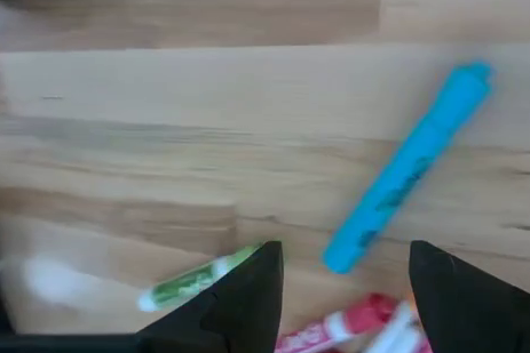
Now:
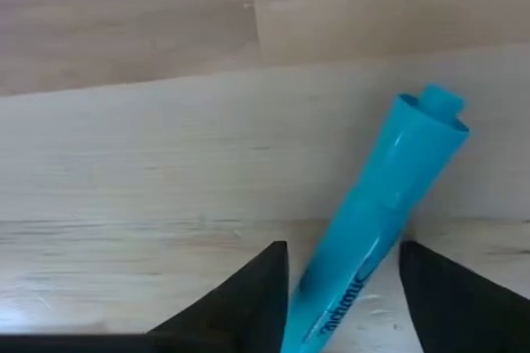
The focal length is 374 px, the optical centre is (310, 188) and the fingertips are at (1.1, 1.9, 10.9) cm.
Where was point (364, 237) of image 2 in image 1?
[426, 145]
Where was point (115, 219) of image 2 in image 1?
[265, 131]
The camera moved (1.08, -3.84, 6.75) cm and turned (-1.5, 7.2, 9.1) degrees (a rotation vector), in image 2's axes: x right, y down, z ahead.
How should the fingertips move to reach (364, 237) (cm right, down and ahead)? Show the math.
Match in image 1: (426, 145)
Lens distortion: small
With the camera's turn undone = (426, 145) rotated by (1.5, -7.2, -9.1) degrees = (368, 123)
Disparity in y = 123 − 237 = -114 px
Pixels from centre = 123 − 188 = -65 px
Depth = (focal length × move down − pixels from centre × move ahead) ÷ disparity = (374 × (-3.84) − (-65) × 6.75) ÷ (-114) = (-1436.16 − (-438.75)) ÷ (-114) = -997.41 ÷ (-114) = 8.7 cm
Right of the camera = (x − centre x) × depth ÷ focal length = (364 − 310) × 8.7 ÷ 374 = 1.3 cm
Down from the camera = (y − centre y) × depth ÷ focal length = (237 − 188) × 8.7 ÷ 374 = 1.1 cm
Offset = (right, down, depth) − fingertips = (1.3, 1.1, 8.7) − (1.1, 1.9, 10.9) = (0.2, -0.8, -2.2) cm
Would the fingertips close on that exact spot? maybe
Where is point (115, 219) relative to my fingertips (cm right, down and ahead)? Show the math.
Match in image 1: (265, 131)
Lens distortion: small
With the camera's turn undone = (265, 131) rotated by (1.5, -7.2, -9.1) degrees = (207, 131)
Disparity in x = 207 − 115 = 92 px
Pixels from centre = 207 − 310 = -103 px
Depth = (focal length × move right − pixels from centre × move ahead) ÷ disparity = (374 × 1.08 − (-103) × 6.75) ÷ 92 = (403.92 − (-695.25)) ÷ 92 = 1099.17 ÷ 92 = 11.9 cm
Right of the camera = (x − centre x) × depth ÷ focal length = (115 − 310) × 11.9 ÷ 374 = -6.2 cm
Down from the camera = (y − centre y) × depth ÷ focal length = (219 − 188) × 11.9 ÷ 374 = 1.0 cm
Offset = (right, down, depth) − fingertips = (-6.2, 1.0, 11.9) − (1.1, 1.9, 10.9) = (-7.3, -0.9, 1.0) cm
Would the fingertips close on that exact spot? no
